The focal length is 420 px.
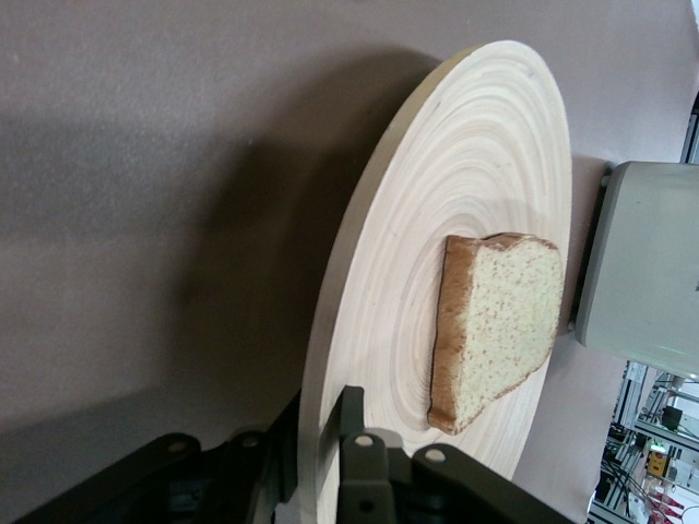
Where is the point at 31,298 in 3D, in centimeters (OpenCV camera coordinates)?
(-8.6, 0.9, 11.2)

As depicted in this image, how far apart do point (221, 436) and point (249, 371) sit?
27mm

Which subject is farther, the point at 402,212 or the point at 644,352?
the point at 644,352

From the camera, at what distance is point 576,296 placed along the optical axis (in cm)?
55.5

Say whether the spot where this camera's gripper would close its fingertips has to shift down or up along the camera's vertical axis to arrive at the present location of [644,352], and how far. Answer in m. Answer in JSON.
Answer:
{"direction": "down", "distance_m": 0.038}

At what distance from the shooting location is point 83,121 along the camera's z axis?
0.112m

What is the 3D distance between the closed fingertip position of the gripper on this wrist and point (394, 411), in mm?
75

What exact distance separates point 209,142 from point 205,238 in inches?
1.27

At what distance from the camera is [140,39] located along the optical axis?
11.8cm

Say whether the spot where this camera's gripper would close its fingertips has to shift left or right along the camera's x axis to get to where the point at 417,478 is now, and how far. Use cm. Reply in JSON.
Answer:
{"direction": "right", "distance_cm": 2.7}

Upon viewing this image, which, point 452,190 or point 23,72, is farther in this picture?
point 452,190

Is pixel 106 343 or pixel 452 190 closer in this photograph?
pixel 106 343

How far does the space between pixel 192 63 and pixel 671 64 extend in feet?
2.850

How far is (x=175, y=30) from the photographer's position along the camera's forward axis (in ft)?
0.408

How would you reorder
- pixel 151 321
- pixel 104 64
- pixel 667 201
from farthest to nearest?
pixel 667 201 → pixel 151 321 → pixel 104 64

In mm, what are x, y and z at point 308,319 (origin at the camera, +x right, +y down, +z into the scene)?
(-20, 24, 192)

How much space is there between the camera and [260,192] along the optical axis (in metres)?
0.159

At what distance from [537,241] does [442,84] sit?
0.511 ft

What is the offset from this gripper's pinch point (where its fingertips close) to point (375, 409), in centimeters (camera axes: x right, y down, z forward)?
(2.1, 1.0, 4.8)

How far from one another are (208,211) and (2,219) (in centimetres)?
5.5

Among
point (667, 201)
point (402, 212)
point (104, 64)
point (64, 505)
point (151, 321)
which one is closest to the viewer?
point (64, 505)

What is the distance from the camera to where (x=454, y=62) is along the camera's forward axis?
16.4cm

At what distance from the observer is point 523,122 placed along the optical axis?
243 millimetres

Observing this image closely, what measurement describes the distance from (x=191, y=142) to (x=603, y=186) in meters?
0.546

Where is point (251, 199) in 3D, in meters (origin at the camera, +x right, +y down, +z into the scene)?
(-0.037, -0.025, 0.157)

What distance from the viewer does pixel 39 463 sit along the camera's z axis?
0.400ft

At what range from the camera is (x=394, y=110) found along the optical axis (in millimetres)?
207
